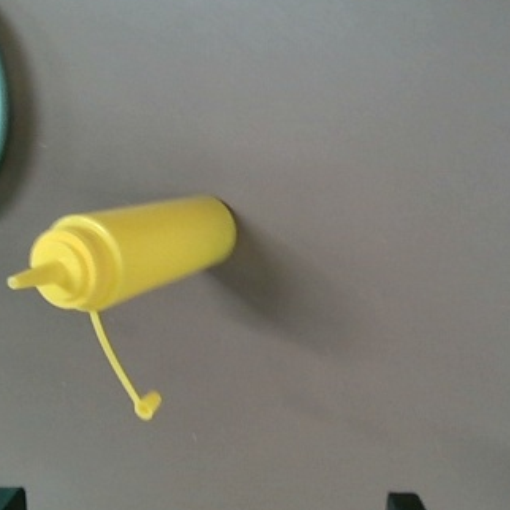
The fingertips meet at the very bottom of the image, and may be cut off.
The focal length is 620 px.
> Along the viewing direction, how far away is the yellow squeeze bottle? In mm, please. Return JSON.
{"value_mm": 278}
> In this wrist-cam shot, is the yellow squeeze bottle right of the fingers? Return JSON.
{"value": false}
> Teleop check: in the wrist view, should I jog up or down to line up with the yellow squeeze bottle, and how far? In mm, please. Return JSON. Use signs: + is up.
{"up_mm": 56}
